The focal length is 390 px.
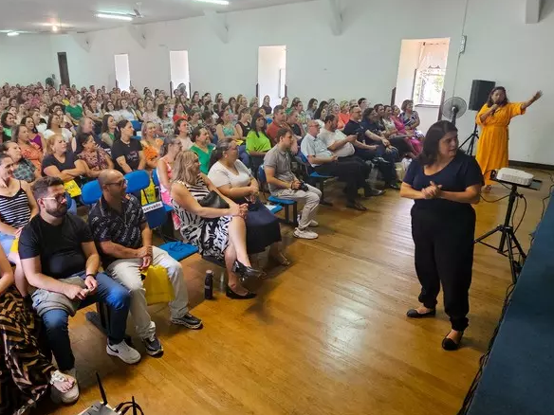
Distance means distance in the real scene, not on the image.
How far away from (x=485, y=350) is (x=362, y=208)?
8.68 feet

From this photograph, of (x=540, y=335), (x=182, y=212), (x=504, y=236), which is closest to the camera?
(x=540, y=335)

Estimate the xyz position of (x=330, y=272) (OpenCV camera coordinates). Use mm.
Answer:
(449, 575, 3671)

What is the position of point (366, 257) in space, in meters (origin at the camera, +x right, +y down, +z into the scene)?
(0.83, 0.47, 3.99)

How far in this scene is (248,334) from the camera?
2.79m

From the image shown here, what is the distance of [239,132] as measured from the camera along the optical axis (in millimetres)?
6806

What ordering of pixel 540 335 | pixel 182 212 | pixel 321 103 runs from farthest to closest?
pixel 321 103 → pixel 182 212 → pixel 540 335

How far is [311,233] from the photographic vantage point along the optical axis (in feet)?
14.3

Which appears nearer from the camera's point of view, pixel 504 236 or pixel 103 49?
pixel 504 236

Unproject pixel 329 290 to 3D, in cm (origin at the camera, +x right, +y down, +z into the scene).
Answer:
(40, 68, 338)

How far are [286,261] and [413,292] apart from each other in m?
1.08

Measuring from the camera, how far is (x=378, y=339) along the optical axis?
284cm

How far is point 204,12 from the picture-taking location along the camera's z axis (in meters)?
11.1

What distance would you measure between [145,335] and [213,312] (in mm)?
601

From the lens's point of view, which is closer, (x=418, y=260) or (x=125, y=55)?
(x=418, y=260)

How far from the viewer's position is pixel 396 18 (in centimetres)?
859

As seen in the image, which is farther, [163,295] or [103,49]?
[103,49]

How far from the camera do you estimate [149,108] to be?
27.6 feet

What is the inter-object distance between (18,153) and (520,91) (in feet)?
26.4

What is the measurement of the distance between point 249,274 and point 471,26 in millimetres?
7142

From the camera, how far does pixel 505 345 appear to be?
6.64 feet

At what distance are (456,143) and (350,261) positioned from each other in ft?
5.63

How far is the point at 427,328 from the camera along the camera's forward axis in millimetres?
2994
